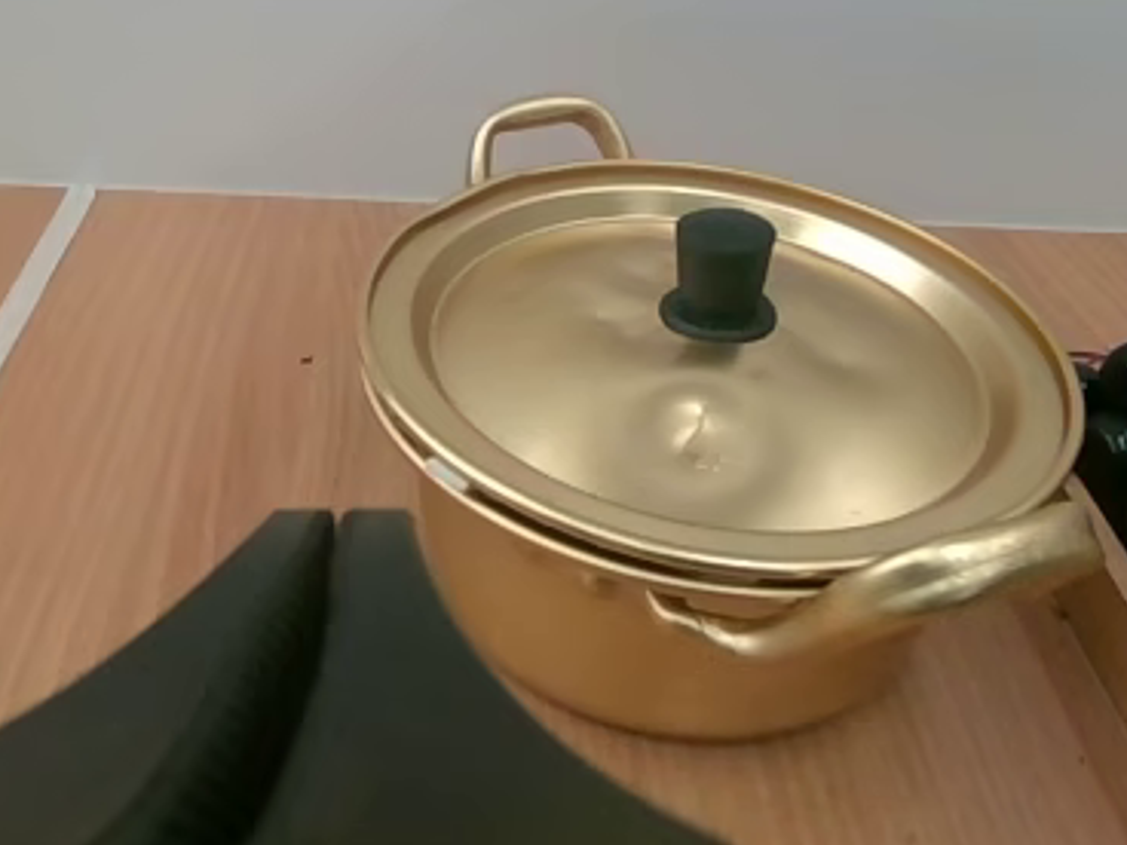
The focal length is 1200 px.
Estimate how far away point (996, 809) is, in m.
0.263
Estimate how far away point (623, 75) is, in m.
0.472
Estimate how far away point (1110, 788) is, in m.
0.268
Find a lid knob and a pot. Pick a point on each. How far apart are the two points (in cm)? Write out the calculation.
Lid knob: pixel (727, 243), depth ≈ 27.2 cm
Pot: pixel (727, 427), depth ≈ 25.7 cm
Difference in the image plane ≈ 4.0 cm
Depth difference = 27.2 - 25.7 = 1.5 cm
Straight-line distance = √(difference in the image plane² + depth difference²) = √(4.0² + 1.5²) = 4.3 cm
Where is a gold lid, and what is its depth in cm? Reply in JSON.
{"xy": [901, 417], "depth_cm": 26.7}
